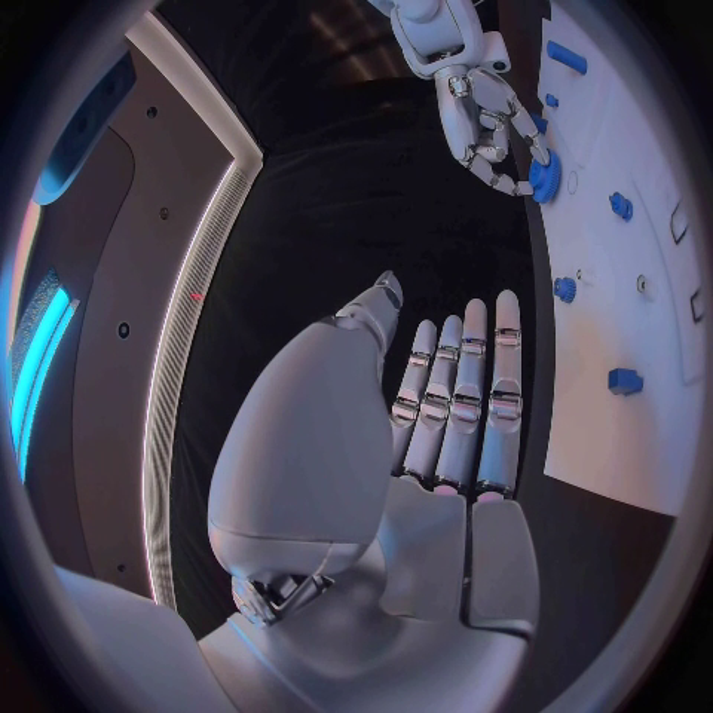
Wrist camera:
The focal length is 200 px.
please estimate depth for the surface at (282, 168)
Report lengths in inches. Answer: 42.8 inches
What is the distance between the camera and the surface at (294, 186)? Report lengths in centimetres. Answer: 96.4 centimetres
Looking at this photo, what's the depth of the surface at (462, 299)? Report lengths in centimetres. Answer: 54.0 centimetres
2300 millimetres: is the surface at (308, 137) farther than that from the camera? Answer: No
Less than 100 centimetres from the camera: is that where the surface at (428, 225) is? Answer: Yes
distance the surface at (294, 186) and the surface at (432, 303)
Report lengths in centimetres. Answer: 96.9 centimetres
